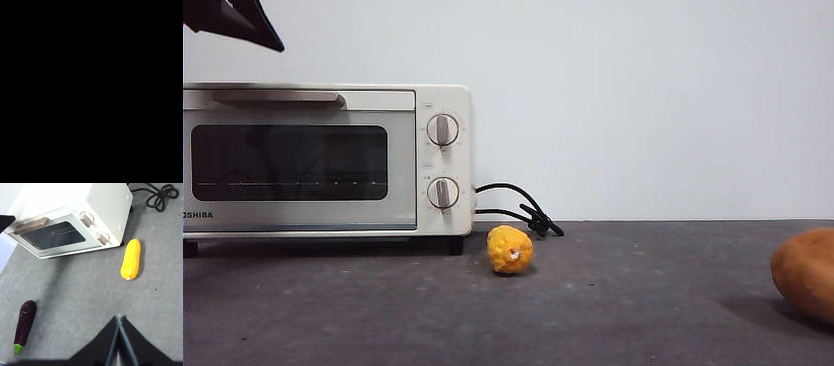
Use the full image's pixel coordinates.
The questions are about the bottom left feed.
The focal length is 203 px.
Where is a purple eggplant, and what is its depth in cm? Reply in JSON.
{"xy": [25, 325], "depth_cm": 63.0}
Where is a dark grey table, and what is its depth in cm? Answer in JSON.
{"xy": [171, 264], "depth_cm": 50.7}
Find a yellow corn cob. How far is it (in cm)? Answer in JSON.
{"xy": [130, 259], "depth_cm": 53.2}
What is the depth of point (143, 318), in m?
0.47
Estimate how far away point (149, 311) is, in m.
0.48
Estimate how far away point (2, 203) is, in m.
1.15
